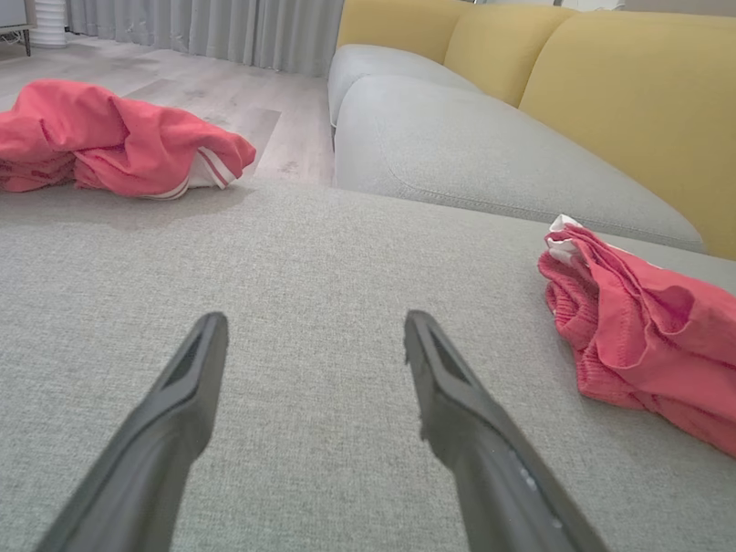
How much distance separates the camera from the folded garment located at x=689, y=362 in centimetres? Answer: 24.1 cm.
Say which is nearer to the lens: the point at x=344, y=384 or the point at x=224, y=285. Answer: The point at x=344, y=384.
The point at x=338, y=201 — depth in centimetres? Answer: 43.7 cm.
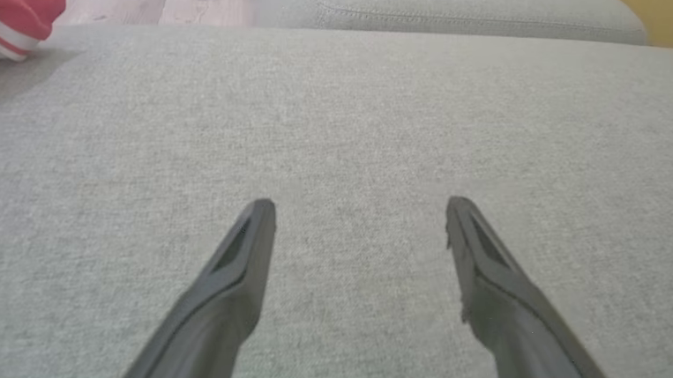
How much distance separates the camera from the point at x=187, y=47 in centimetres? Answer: 29.3 cm.
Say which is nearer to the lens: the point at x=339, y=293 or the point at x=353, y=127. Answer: The point at x=339, y=293.
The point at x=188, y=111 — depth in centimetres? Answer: 22.8 cm.
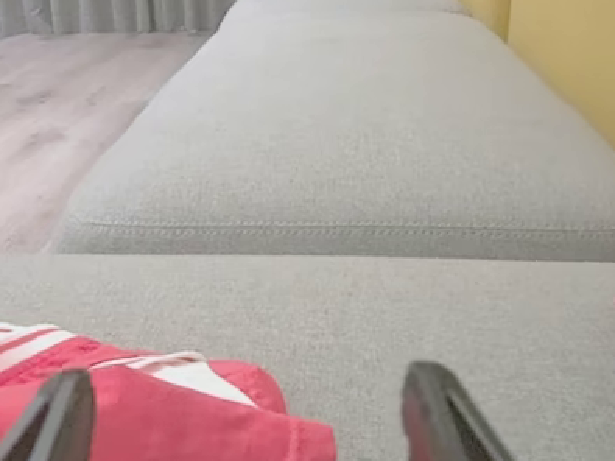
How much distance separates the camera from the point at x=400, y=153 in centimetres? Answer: 73.2 cm.
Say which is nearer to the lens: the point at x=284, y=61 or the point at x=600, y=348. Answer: The point at x=600, y=348.
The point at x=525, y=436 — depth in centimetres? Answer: 31.0 cm.
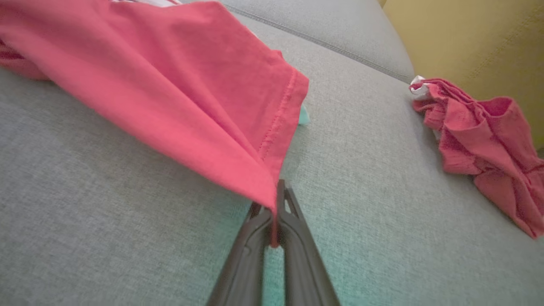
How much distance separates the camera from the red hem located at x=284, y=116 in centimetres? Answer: 15.5 cm.
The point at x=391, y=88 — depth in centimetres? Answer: 30.4 cm.
